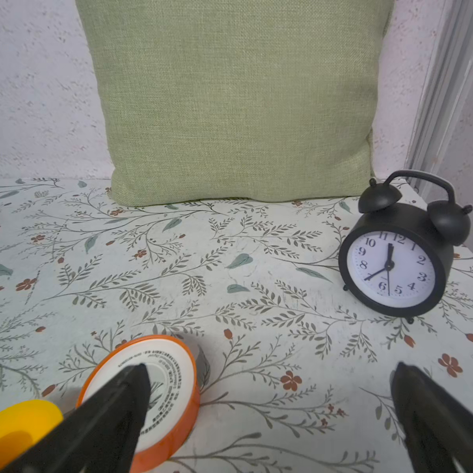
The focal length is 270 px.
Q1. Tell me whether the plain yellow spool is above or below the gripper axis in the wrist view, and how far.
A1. 3.0 inches down

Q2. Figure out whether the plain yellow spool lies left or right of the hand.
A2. Left

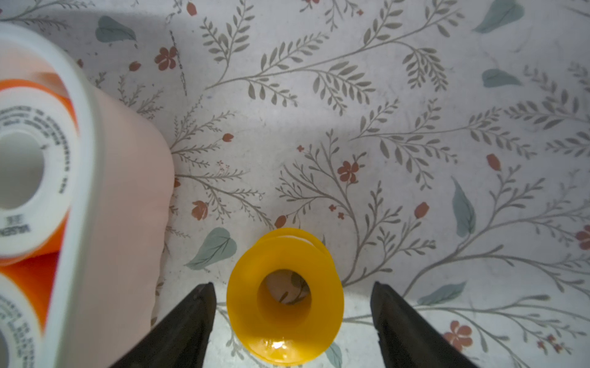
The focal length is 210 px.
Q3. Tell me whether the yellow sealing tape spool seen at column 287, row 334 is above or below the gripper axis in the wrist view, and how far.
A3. 0.8 inches down

